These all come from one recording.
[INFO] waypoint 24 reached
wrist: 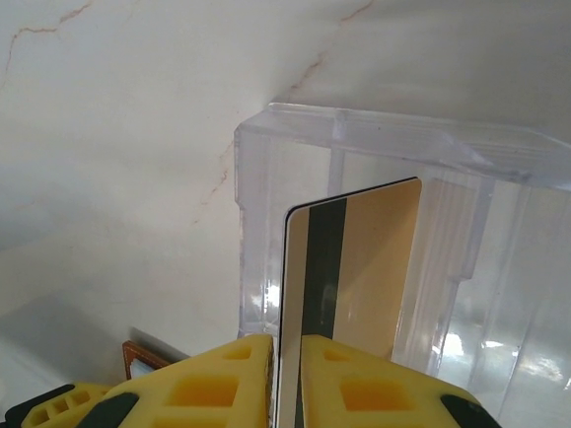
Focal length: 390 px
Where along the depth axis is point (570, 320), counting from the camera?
About 12.3 cm.
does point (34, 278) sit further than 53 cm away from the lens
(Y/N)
N.
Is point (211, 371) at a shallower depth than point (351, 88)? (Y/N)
Y.
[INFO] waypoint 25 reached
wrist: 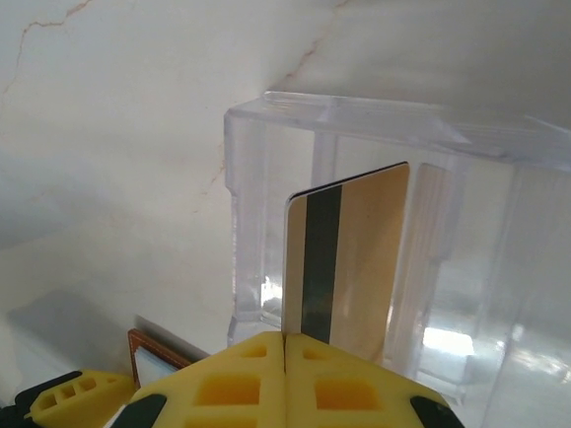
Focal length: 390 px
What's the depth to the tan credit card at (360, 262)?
About 11.4 cm.
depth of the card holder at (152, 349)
About 24.5 cm.
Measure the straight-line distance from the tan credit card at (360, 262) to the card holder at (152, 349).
About 18.4 cm.
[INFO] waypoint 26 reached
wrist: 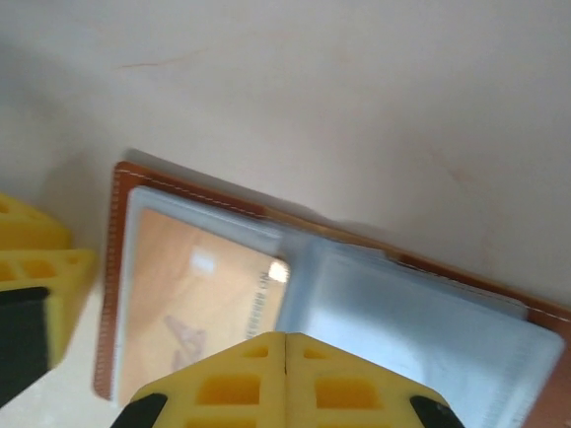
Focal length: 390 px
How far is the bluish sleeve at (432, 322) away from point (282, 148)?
About 6.6 cm.
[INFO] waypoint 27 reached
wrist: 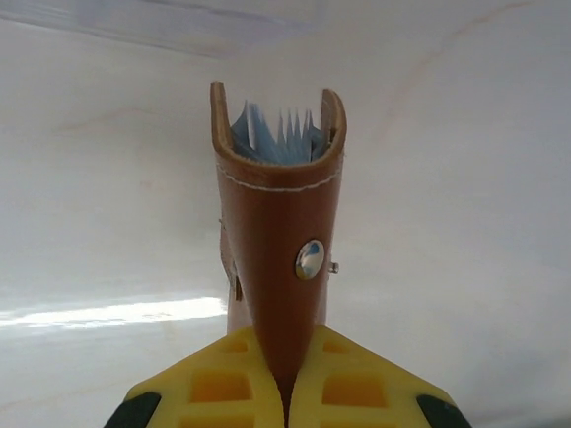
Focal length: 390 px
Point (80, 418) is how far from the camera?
About 19.6 cm.
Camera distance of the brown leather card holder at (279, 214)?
About 6.2 cm.
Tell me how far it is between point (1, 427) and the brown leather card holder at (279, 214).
About 20.9 cm.
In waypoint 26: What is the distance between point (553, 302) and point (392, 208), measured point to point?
About 4.9 cm.
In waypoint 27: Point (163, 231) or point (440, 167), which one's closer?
Point (163, 231).
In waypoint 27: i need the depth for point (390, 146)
About 22.8 cm.
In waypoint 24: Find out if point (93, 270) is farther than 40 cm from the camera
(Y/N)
N.
